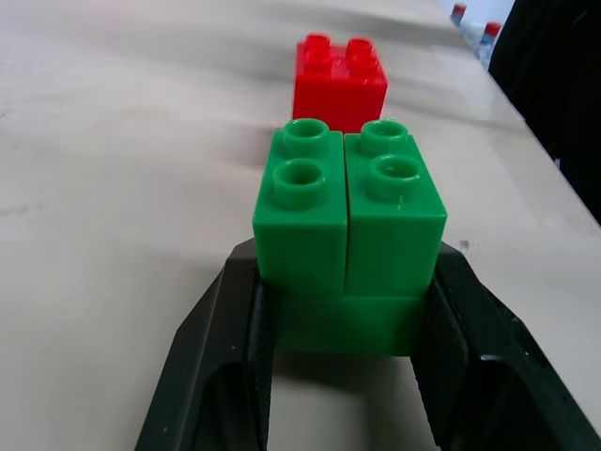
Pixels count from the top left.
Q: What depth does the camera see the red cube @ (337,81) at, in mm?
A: The distance between the camera and the red cube @ (337,81) comes out to 120 millimetres.
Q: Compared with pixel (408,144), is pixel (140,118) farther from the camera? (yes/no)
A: Yes
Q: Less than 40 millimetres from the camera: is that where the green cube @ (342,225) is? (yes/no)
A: No
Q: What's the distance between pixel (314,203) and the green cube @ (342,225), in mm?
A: Pixel (314,203) and the green cube @ (342,225) sit about 7 millimetres from each other.
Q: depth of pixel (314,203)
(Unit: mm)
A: Pixel (314,203) is at a depth of 67 millimetres.
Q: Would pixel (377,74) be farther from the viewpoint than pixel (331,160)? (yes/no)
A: Yes
